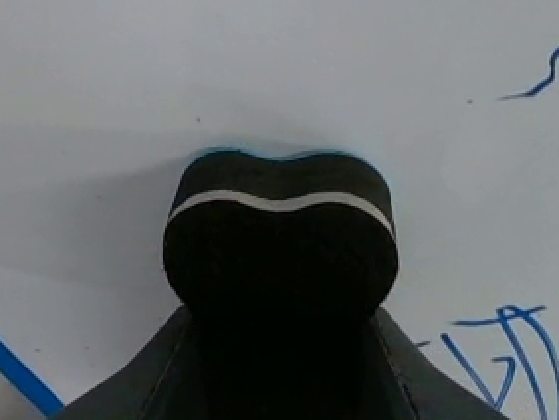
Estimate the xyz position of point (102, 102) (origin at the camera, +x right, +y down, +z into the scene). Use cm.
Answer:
(-3.3, -2.0, 14.6)

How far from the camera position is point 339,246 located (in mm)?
125

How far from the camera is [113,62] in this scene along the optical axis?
14.3 cm

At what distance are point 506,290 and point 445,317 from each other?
0.045 ft

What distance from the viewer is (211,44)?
142 millimetres

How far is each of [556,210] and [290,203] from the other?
61mm

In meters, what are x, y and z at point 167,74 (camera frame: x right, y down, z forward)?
(-0.021, -0.025, 0.144)

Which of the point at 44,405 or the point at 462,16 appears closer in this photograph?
the point at 462,16

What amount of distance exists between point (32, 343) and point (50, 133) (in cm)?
4.8

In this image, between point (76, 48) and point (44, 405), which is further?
point (44, 405)

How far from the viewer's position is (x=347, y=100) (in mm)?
145

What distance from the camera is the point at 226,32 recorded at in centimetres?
14.1

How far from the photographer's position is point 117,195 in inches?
6.04

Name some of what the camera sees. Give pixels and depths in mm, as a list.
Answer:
- black bone-shaped eraser [280,254]: 125 mm

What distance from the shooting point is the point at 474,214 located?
15.2cm

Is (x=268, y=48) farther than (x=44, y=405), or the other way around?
(x=44, y=405)

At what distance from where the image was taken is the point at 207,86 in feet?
0.475
